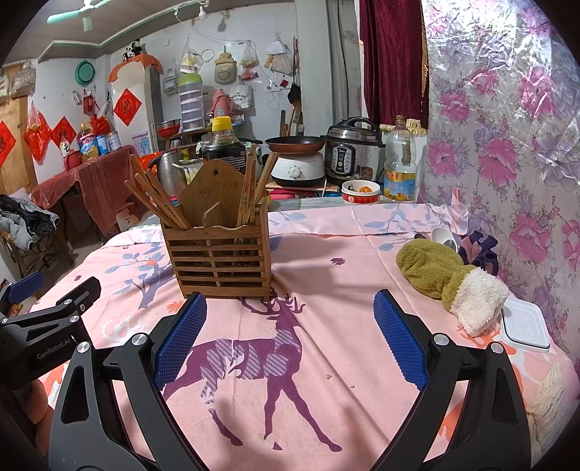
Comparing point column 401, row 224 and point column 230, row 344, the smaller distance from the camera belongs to point column 230, row 344.
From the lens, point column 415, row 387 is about 0.16 m away.
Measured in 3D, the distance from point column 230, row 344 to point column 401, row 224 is 0.47 m.
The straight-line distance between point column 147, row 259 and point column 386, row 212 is 0.61 m.
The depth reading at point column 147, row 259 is 0.43 m.
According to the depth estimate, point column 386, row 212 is 0.56 m from the camera.
